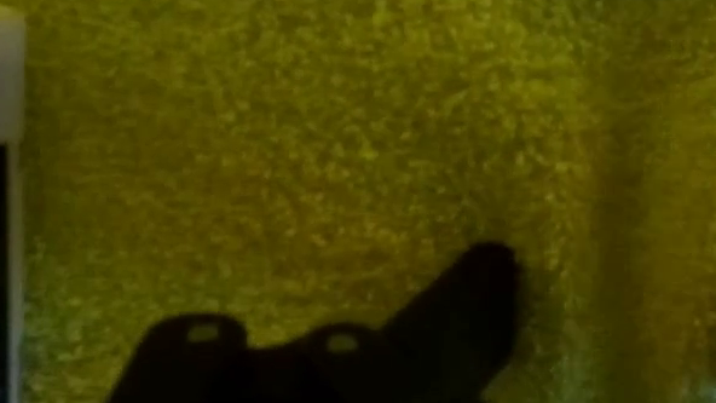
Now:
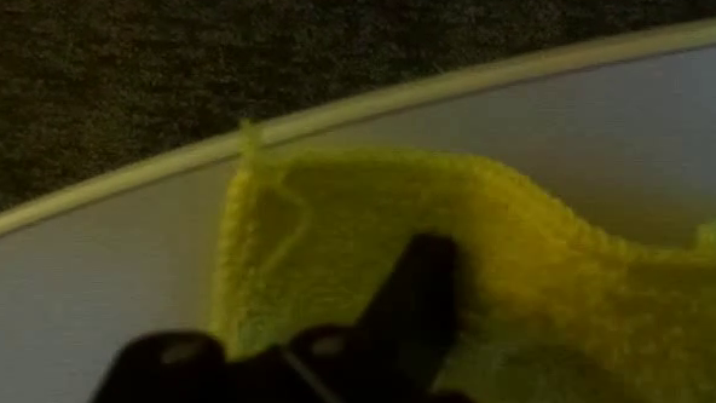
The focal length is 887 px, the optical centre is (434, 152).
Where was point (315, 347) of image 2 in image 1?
on the gripper
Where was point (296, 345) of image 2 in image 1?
on the gripper
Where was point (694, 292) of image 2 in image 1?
moved
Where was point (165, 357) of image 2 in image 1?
on the gripper
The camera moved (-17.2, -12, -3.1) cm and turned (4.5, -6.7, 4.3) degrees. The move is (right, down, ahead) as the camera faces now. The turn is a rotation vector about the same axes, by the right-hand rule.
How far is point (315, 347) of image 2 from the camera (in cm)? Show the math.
Match in image 1: it moves with the camera, so can't triangulate
Depth by eye ≈ 11.7 cm
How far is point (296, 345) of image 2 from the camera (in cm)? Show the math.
Match in image 1: it moves with the camera, so can't triangulate
Depth by eye ≈ 11.8 cm
